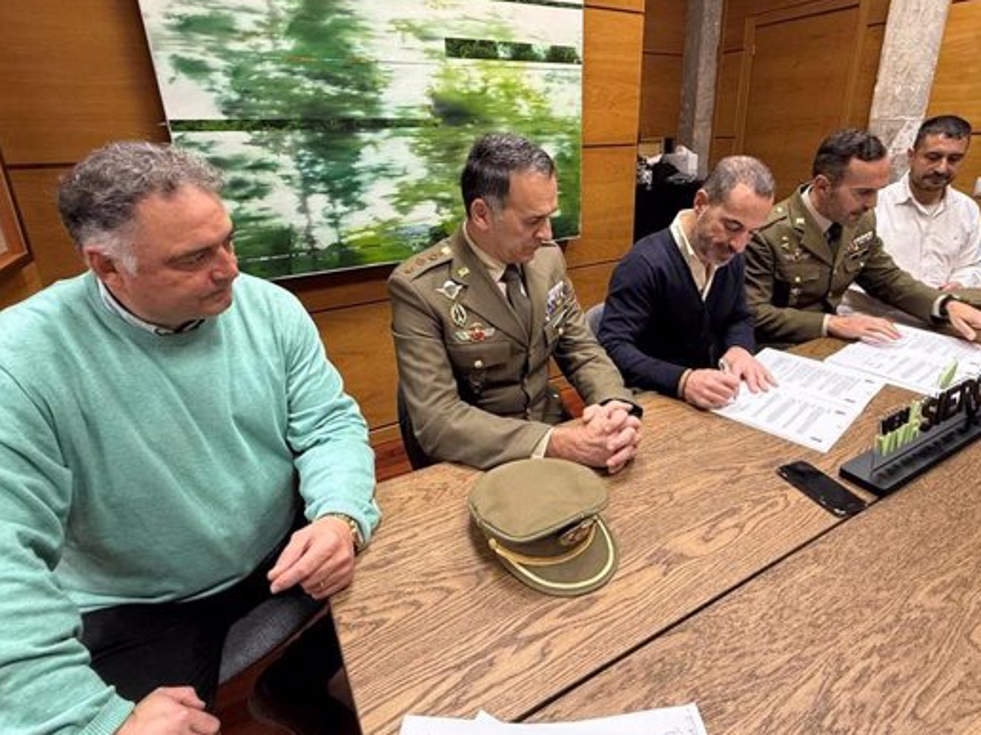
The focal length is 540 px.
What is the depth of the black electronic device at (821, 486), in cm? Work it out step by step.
Endpoints: (785, 463), (857, 514)
Physical span ≈ 16.0 cm
Span in pixels = √((857 − 785)² + (514 − 463)²) = 88 px
Depth = focal length × physical span / span in pixels = 540 × 16.0 / 88 = 98.2 cm
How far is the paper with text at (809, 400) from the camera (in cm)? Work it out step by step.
Endpoints: (715, 413), (883, 385)
Physical span ≈ 40.2 cm
Span in pixels = √((883 − 715)² + (413 − 385)²) = 170 px
Depth = focal length × physical span / span in pixels = 540 × 40.2 / 170 = 127.7 cm
